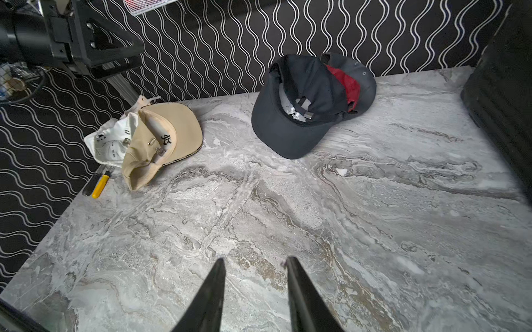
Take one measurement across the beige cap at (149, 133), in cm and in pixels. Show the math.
Real size ≈ 15.8 cm
Edge pixels: (138, 116), (169, 163)
Apparent size = sqrt((169 - 138)^2 + (163 - 116)^2) = 56 px
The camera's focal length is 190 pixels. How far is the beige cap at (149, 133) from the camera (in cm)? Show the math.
Depth = focal length * real size / apparent size = 190 * 15.8 / 56 = 53.6 cm
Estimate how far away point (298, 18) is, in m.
0.498
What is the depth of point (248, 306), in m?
0.312
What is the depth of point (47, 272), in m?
0.472
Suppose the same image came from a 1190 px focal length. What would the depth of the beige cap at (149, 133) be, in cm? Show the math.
Depth = focal length * real size / apparent size = 1190 * 15.8 / 56 = 335.8 cm
